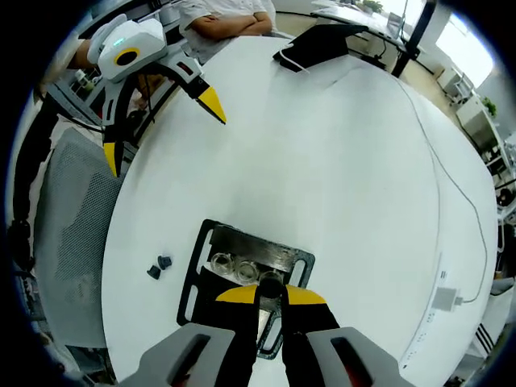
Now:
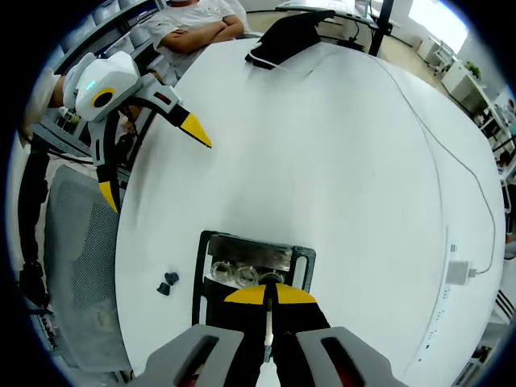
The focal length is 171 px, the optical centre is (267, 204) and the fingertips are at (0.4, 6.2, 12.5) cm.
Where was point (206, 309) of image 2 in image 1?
[196, 300]
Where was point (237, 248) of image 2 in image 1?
[240, 242]
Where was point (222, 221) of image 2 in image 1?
[225, 212]
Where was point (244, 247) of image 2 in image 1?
[248, 242]
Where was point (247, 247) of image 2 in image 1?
[250, 243]
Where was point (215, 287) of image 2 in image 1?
[208, 279]
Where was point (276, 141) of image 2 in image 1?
[290, 140]
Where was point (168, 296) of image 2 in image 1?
[157, 280]
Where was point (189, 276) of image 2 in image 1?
[183, 262]
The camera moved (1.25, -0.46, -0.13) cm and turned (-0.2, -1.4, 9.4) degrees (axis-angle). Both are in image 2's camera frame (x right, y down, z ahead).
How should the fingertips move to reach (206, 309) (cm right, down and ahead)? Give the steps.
In image 1: (196, 300)
Lens distortion: too large to triangulate
Estimated depth ≈ 16.8 cm
Right of the camera ≈ -7.2 cm
Down from the camera ≈ 12.4 cm
Offset = (right, down, depth) − fingertips = (-7.2, 12.4, 16.8) − (0.4, 6.2, 12.5) = (-7.6, 6.2, 4.3) cm
Would the fingertips close on that exact spot? no
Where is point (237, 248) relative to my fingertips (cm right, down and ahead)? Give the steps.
In image 1: (240, 242)
Lens distortion: small
Corrected for the turn = (240, 242) rotated by (0.2, 1.4, -9.4) degrees = (251, 245)
Disparity in x = 251 − 237 = 14 px
Pixels from centre = 251 − 267 = -16 px
Depth = (focal length × move right − pixels from centre × move ahead) ÷ disparity = (171 × 1.25 − (-16) × (-0.13)) ÷ 14 = (213.75 − 2.08) ÷ 14 = 211.67 ÷ 14 = 15.1 cm
Right of the camera = (x − centre x) × depth ÷ focal length = (237 − 267) × 15.1 ÷ 171 = -2.6 cm
Down from the camera = (y − centre y) × depth ÷ focal length = (248 − 204) × 15.1 ÷ 171 = 3.9 cm
Offset = (right, down, depth) − fingertips = (-2.6, 3.9, 15.1) − (0.4, 6.2, 12.5) = (-3.0, -2.3, 2.6) cm
Would the fingertips close on that exact spot? no
